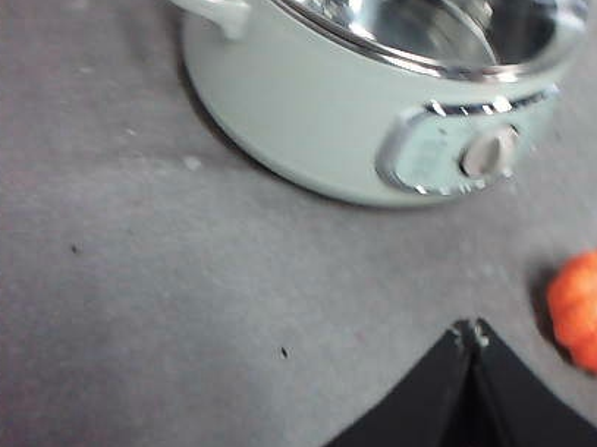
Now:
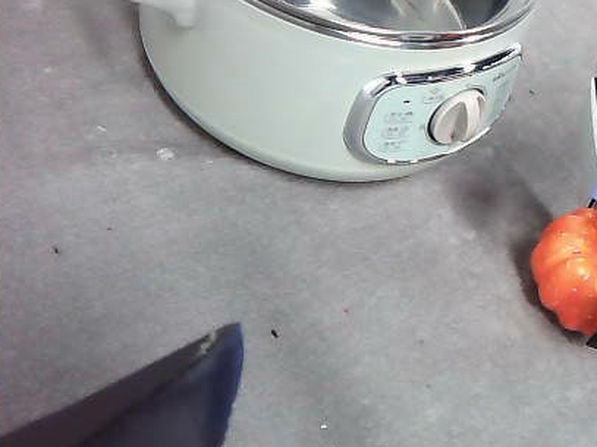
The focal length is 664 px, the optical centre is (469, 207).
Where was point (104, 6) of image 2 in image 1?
[149, 13]
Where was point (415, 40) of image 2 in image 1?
[456, 71]
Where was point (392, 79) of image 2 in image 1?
[429, 108]
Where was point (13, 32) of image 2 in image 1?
[56, 30]
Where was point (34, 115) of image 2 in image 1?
[68, 112]
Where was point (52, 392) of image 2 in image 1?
[54, 391]
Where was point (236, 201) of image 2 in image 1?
[258, 216]
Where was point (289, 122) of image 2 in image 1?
[322, 141]
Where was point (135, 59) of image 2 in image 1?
[173, 67]
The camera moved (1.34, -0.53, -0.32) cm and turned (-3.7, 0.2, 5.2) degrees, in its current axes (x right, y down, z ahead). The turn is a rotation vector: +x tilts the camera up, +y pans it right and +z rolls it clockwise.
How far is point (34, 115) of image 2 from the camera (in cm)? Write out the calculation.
Match in image 1: (68, 112)
Lens distortion: small
With the camera's turn undone = (68, 112) rotated by (3.7, -0.2, -5.2) degrees = (52, 105)
Shift in x = 52 − 34 = 18 px
Pixels from centre = 52 − 469 = -417 px
Depth = (focal length × move right − pixels from centre × move ahead) ÷ shift = (664 × 1.34 − (-417) × (-0.32)) ÷ 18 = (889.76 − 133.44) ÷ 18 = 756.32 ÷ 18 = 42.0 cm
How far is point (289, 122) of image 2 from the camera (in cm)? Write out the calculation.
Match in image 1: (322, 141)
Lens distortion: small
With the camera's turn undone = (322, 141) rotated by (3.7, -0.2, -5.2) degrees = (311, 111)
Shift in x = 311 − 289 = 22 px
Pixels from centre = 311 − 469 = -158 px
Depth = (focal length × move right − pixels from centre × move ahead) ÷ shift = (664 × 1.34 − (-158) × (-0.32)) ÷ 22 = (889.76 − 50.56) ÷ 22 = 839.2 ÷ 22 = 38.1 cm
